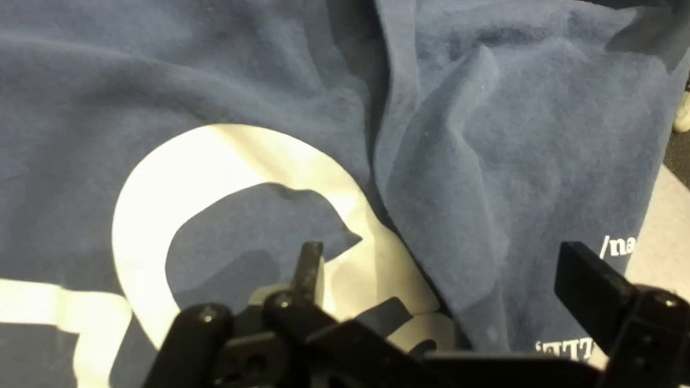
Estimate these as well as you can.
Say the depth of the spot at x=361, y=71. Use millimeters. approximately 197 mm
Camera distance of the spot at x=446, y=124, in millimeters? approximately 194 mm
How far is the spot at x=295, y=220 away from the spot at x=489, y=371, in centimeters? approximately 11.4 cm
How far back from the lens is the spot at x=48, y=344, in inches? approximately 6.3 in
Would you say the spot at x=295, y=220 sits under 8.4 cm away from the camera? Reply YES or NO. NO
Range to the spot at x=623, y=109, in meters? approximately 0.210 m
